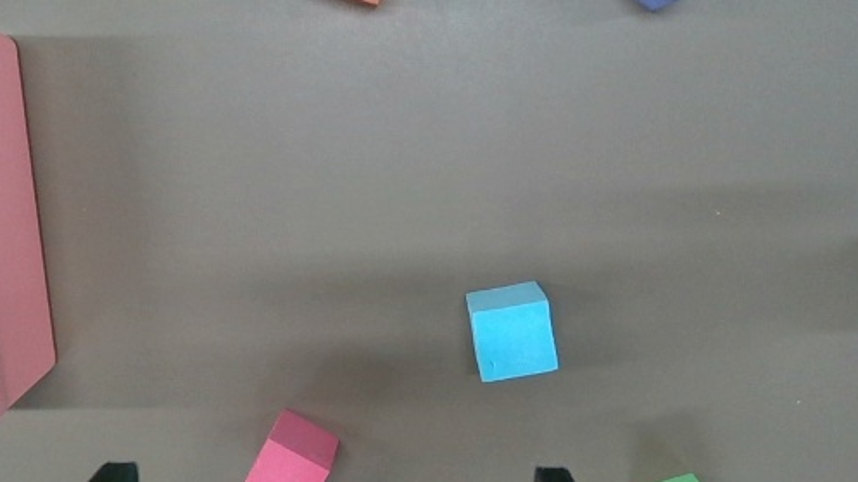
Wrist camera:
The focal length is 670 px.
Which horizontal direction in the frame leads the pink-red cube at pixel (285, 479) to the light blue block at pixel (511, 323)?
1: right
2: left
1
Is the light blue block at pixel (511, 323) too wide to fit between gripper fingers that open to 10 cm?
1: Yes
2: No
2
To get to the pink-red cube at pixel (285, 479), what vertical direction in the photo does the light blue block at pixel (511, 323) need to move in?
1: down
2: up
1
